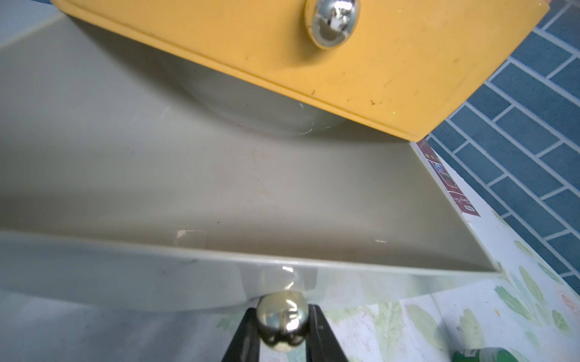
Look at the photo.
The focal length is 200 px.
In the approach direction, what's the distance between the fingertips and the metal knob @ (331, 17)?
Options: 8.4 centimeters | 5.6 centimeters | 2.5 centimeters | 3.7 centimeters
3.7 centimeters
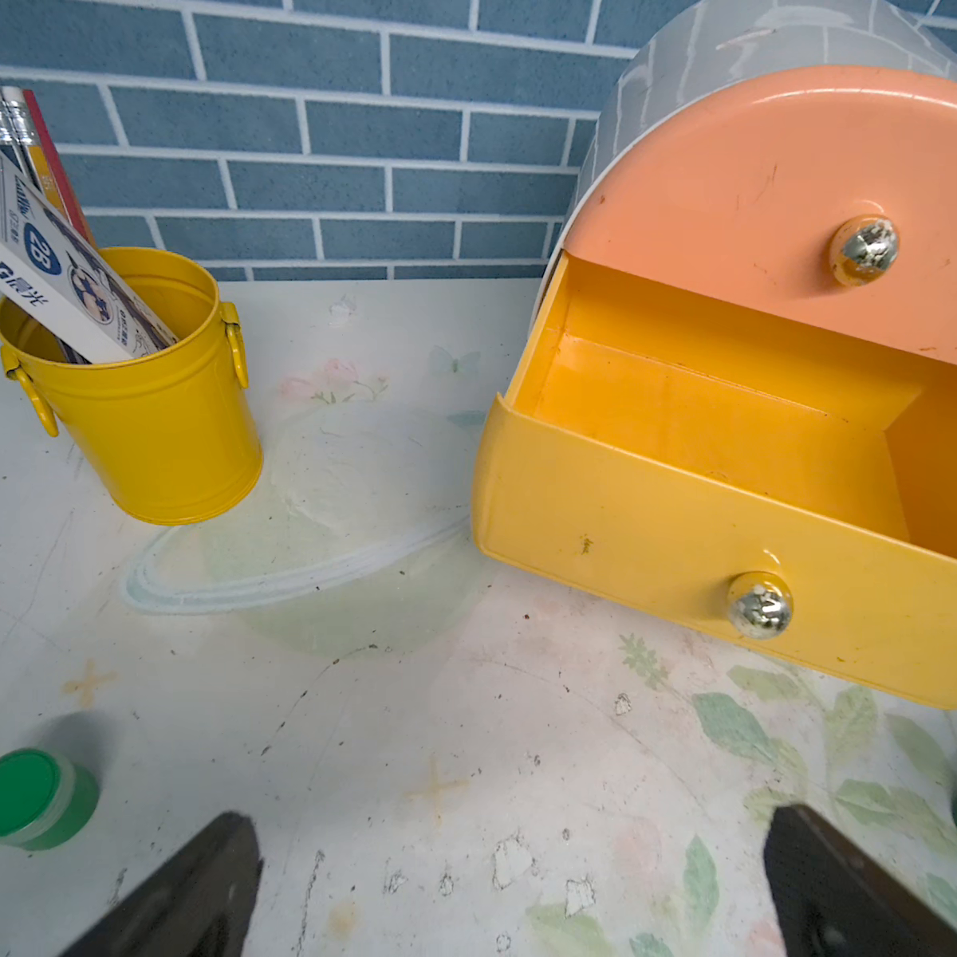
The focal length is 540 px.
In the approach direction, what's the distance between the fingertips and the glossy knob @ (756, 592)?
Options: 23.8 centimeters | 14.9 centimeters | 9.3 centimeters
9.3 centimeters
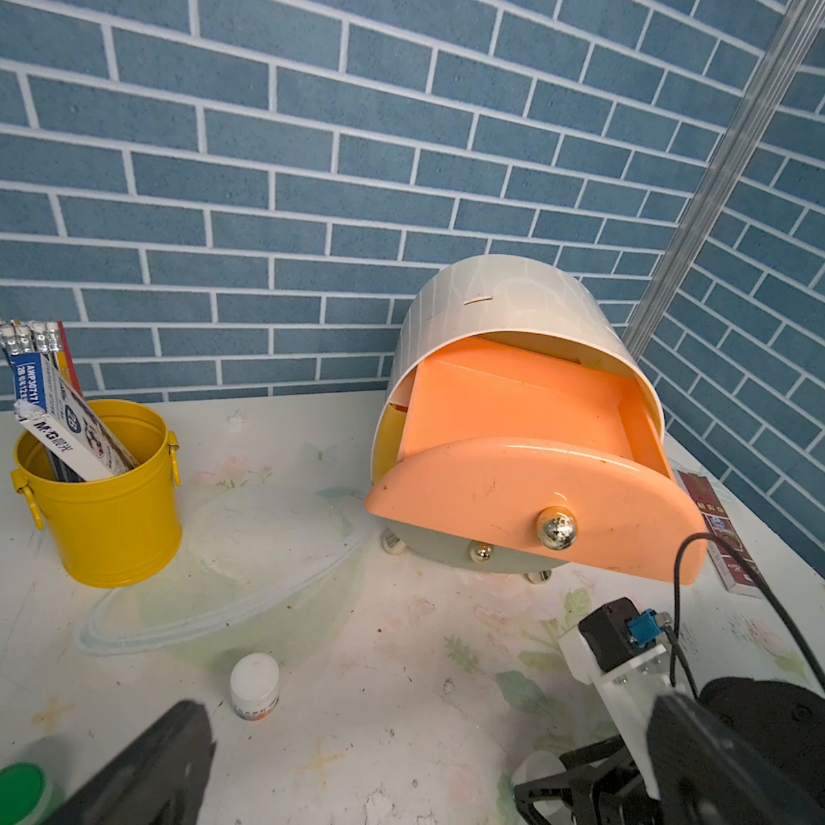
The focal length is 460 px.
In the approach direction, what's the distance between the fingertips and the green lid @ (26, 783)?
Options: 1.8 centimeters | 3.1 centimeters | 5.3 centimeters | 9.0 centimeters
9.0 centimeters
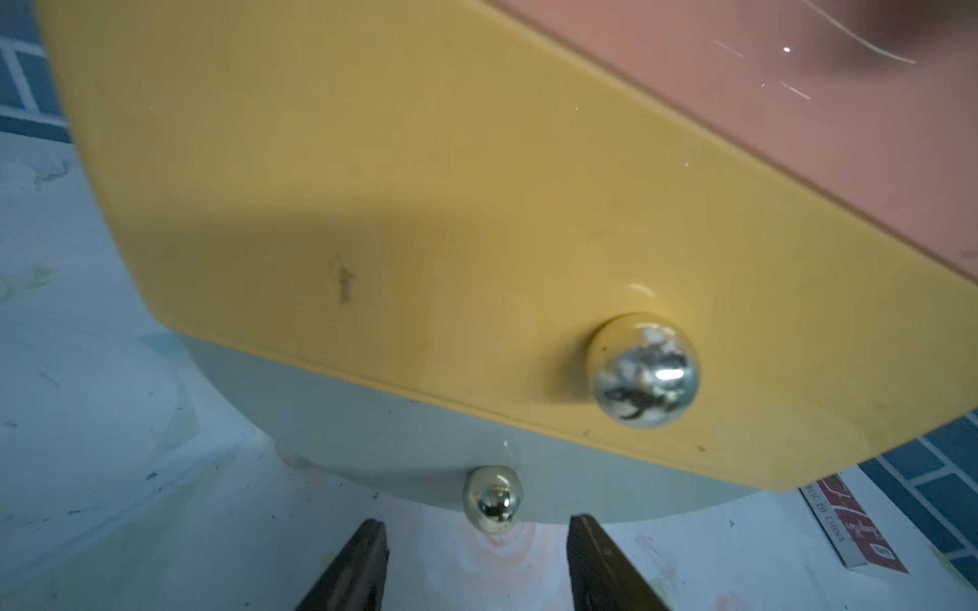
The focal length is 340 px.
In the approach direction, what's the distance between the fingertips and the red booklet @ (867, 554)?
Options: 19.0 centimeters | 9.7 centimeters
9.7 centimeters
